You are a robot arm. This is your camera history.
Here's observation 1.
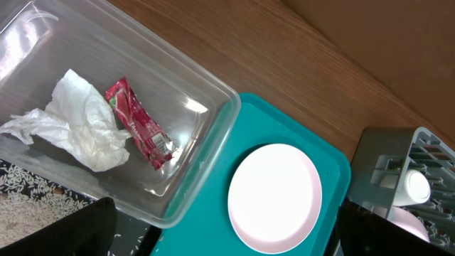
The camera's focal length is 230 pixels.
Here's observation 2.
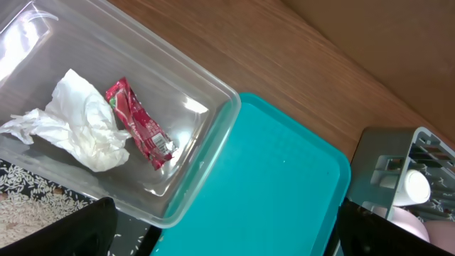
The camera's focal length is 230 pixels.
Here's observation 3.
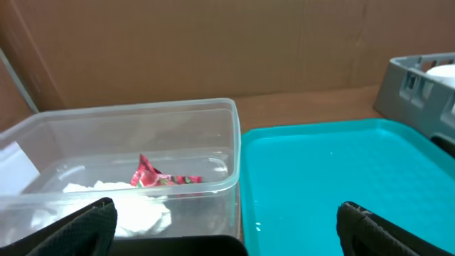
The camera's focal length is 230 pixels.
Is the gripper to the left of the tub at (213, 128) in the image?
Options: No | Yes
No
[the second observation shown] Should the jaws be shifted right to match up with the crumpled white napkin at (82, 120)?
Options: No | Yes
No
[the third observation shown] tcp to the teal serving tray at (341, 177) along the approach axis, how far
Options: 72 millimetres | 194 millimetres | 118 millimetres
194 millimetres
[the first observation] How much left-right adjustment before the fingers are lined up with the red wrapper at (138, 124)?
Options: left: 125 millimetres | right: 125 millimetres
left: 125 millimetres
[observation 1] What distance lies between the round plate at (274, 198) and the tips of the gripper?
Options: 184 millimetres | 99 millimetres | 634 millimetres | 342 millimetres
342 millimetres
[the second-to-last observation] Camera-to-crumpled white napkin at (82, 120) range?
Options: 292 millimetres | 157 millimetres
292 millimetres
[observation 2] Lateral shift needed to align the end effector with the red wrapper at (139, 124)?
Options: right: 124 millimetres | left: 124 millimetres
left: 124 millimetres
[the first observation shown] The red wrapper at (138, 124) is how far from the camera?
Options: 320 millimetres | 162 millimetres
320 millimetres
